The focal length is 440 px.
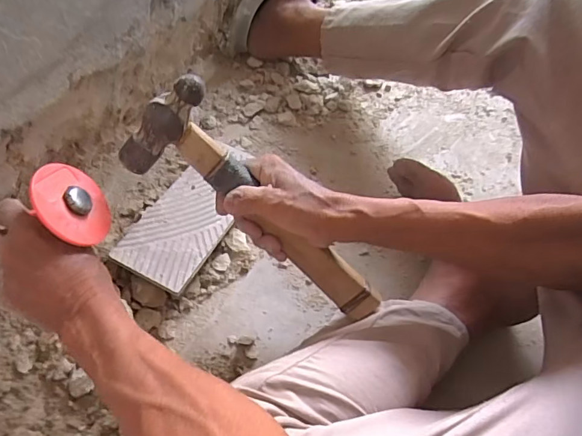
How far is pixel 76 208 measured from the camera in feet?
1.197

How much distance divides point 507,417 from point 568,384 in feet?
0.192

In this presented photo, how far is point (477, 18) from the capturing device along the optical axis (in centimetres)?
47.9

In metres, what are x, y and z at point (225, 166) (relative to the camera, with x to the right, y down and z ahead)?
(-0.061, -0.049, 0.411)

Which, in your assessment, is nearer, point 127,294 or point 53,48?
point 53,48

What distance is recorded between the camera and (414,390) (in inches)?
15.63

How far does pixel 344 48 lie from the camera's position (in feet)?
1.982

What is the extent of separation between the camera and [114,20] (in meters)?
0.453

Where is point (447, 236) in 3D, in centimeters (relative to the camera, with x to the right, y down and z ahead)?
(13.4, 1.6, 39.4)

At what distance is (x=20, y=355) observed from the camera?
448mm

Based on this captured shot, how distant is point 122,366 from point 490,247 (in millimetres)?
308

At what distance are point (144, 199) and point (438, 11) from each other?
1.361 ft

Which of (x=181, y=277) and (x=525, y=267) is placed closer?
(x=525, y=267)

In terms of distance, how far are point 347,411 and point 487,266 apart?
6.75 inches

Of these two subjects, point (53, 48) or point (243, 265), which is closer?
point (53, 48)

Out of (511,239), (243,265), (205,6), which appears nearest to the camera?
(511,239)

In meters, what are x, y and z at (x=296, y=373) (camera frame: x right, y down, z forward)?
(0.004, 0.125, 0.356)

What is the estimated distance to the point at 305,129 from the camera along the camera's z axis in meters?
0.663

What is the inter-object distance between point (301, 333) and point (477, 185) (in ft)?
1.077

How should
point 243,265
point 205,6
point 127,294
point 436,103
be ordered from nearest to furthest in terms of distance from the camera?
point 127,294 < point 243,265 < point 205,6 < point 436,103

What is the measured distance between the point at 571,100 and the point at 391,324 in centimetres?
26.2

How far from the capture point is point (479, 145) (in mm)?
670

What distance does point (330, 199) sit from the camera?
402mm
